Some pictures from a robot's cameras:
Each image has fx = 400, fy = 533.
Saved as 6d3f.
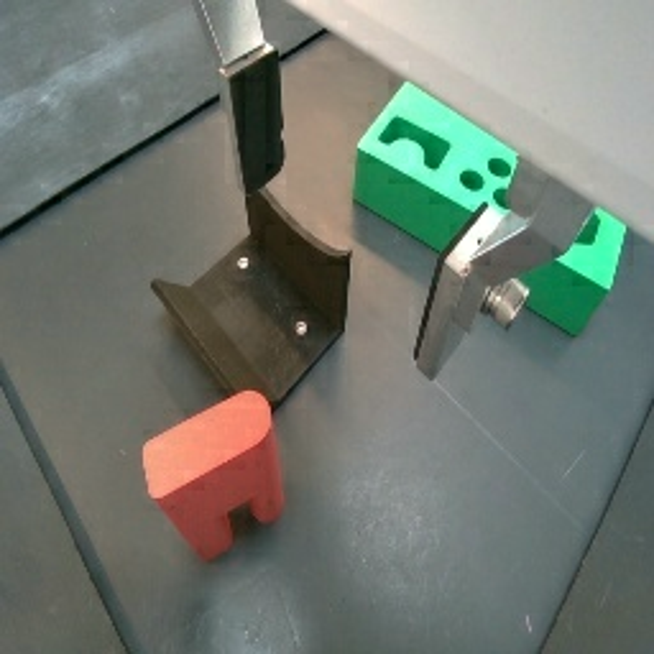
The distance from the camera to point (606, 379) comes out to 32.7 cm.
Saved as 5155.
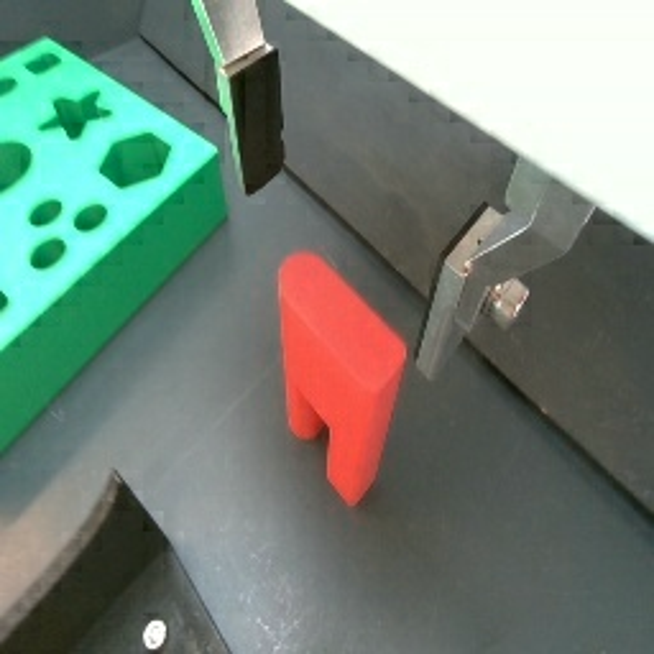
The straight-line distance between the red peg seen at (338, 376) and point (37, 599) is 13.7 cm.
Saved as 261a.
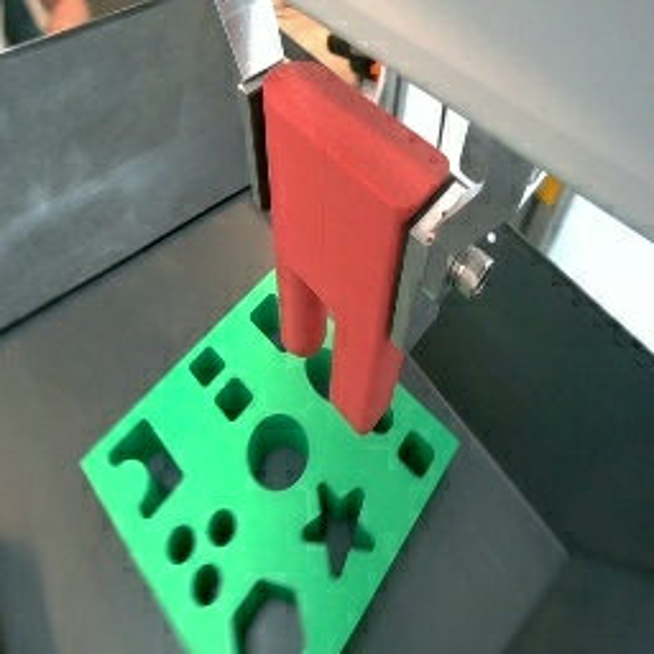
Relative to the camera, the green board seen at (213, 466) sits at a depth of 33.2 cm.
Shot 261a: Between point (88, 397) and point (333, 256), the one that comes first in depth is point (333, 256).
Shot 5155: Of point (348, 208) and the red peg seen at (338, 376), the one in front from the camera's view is the red peg seen at (338, 376).
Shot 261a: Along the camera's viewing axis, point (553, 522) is 35.2 cm out.
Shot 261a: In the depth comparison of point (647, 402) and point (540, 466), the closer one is point (647, 402).
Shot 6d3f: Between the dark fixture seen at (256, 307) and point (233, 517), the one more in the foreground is point (233, 517).
